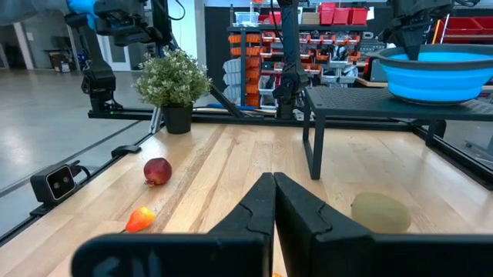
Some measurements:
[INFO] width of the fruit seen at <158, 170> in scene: 5 cm
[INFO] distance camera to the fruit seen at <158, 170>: 42 cm
